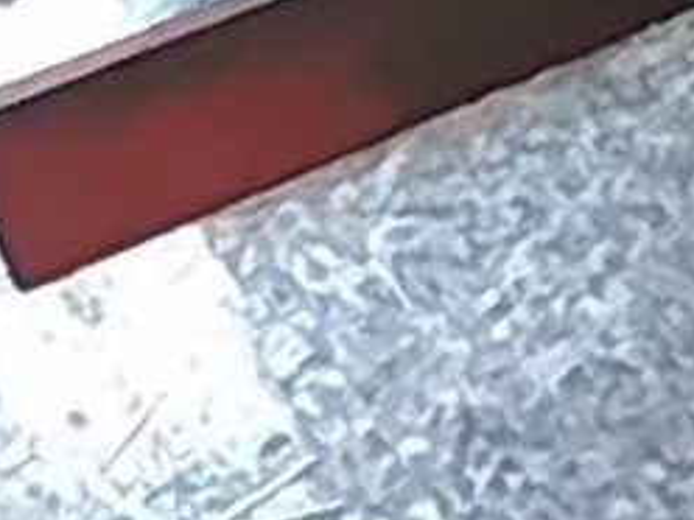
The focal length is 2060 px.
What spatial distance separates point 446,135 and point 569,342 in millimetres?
57

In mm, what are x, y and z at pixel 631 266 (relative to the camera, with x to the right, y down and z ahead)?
(57, 2, 412)

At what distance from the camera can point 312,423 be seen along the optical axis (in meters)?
0.405

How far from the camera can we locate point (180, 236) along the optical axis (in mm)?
431

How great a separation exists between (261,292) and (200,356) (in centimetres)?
1.8

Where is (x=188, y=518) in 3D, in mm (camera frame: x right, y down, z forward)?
(-29, 48, 400)

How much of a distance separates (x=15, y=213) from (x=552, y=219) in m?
0.108

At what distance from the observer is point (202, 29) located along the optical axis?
43.2 centimetres

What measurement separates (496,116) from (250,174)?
0.053m

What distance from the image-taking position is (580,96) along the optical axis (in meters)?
0.436

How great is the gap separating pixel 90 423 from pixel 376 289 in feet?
0.199

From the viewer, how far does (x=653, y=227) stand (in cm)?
41.6

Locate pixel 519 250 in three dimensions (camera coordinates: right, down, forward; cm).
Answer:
(3.5, -0.2, 41.8)

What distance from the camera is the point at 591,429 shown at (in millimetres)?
395

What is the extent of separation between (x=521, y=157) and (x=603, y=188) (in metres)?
0.019

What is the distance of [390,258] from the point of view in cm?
42.2

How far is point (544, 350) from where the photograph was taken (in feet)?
1.329

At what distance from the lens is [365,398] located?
16.00 inches
